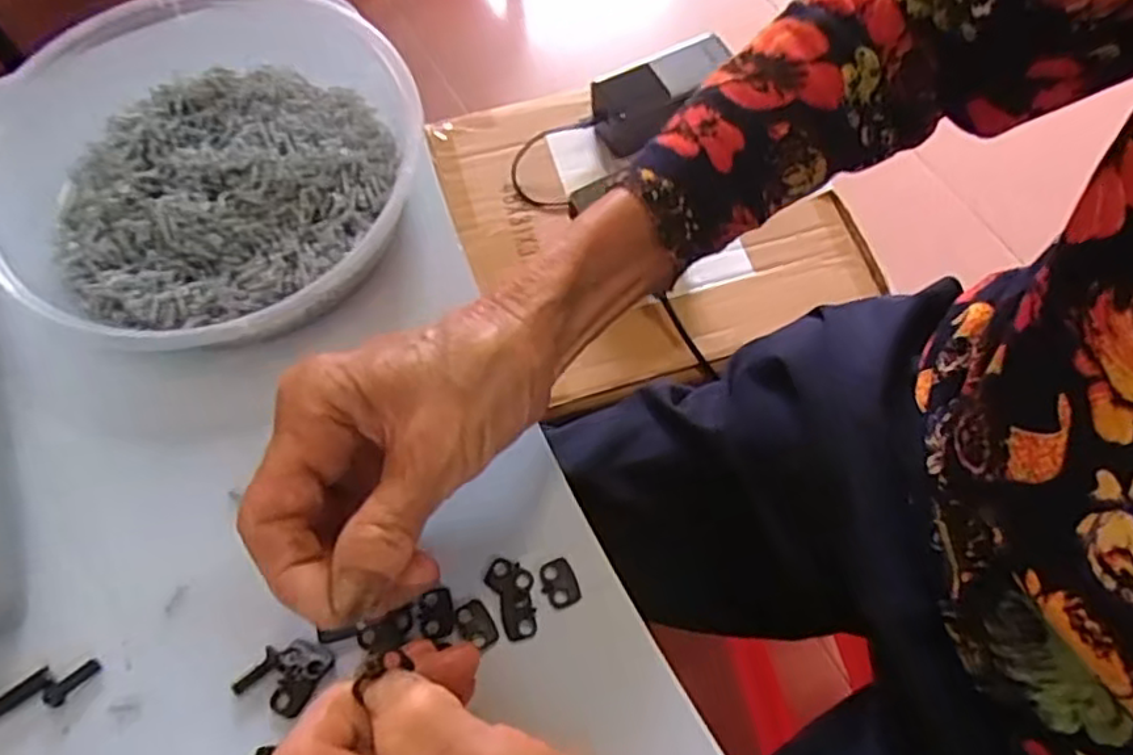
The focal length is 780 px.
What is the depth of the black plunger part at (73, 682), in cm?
28.1
